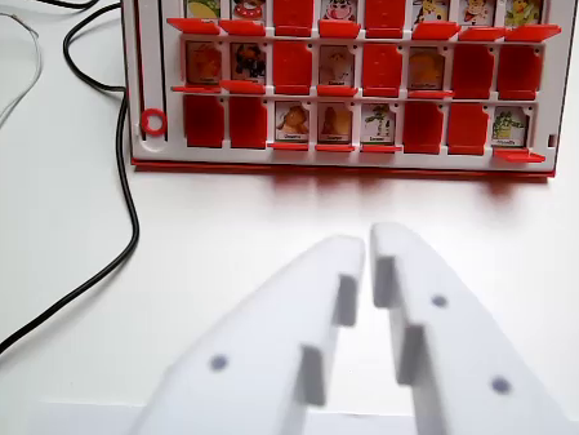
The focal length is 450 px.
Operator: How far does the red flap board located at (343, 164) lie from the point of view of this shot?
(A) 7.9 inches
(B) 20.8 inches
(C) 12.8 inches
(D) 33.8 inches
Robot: C
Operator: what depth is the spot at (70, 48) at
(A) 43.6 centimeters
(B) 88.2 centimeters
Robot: A
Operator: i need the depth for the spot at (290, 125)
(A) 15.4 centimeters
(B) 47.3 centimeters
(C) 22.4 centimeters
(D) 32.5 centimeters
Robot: D
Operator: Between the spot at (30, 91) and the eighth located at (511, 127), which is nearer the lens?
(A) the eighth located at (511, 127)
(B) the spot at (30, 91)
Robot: A
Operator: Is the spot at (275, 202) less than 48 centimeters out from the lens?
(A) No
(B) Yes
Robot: B
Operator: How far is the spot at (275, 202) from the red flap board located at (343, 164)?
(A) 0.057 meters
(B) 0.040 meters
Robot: A
